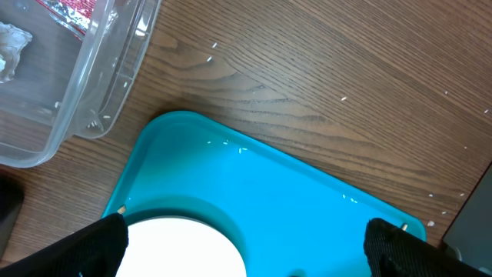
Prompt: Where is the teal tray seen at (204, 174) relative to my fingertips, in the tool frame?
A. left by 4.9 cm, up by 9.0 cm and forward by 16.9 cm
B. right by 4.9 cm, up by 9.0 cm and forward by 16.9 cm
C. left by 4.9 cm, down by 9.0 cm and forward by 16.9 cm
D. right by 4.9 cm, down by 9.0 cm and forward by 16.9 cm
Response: C

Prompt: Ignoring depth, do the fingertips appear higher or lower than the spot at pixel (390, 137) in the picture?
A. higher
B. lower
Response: B

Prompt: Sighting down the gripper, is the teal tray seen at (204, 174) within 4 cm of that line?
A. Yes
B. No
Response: B

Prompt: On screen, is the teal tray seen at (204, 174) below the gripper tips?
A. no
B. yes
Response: A

